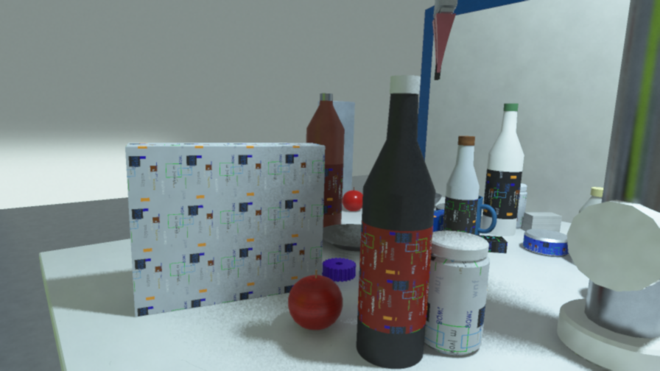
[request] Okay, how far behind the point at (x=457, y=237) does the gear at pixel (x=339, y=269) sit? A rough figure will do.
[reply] By about 170 mm.
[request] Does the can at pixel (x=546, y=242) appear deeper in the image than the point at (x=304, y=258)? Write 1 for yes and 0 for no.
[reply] 1
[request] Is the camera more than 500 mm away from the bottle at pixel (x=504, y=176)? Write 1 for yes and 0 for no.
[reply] 1
